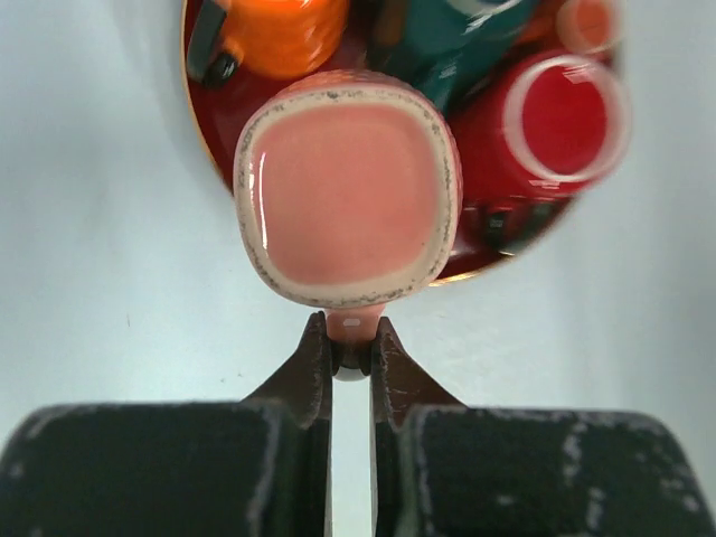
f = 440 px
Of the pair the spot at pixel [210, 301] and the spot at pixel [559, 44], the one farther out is the spot at pixel [210, 301].
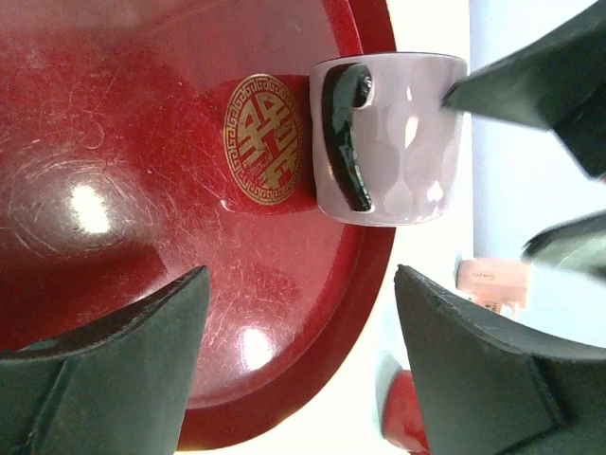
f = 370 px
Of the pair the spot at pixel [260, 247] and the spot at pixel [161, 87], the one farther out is the spot at pixel [260, 247].
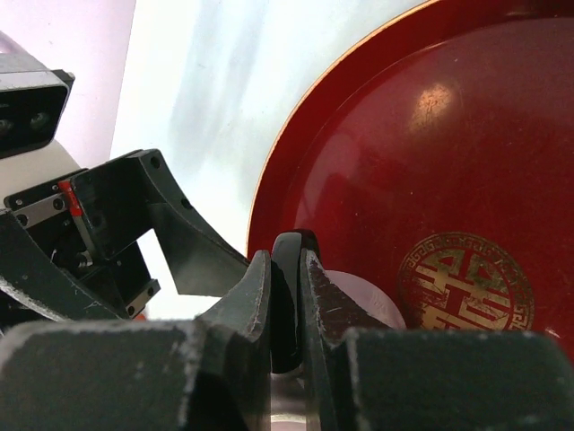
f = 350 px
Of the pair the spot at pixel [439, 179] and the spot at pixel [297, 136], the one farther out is the spot at pixel [297, 136].
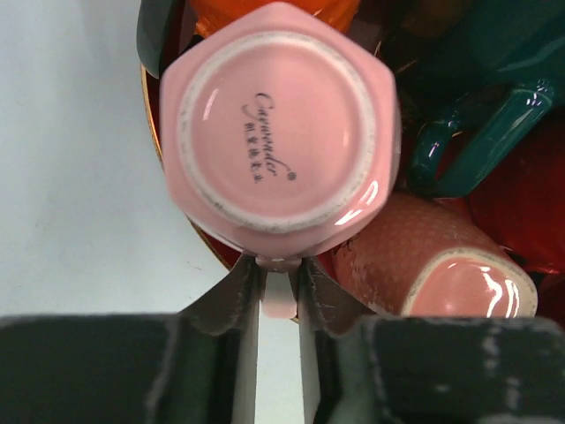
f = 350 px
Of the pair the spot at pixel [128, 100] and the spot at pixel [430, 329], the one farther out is the spot at pixel [128, 100].
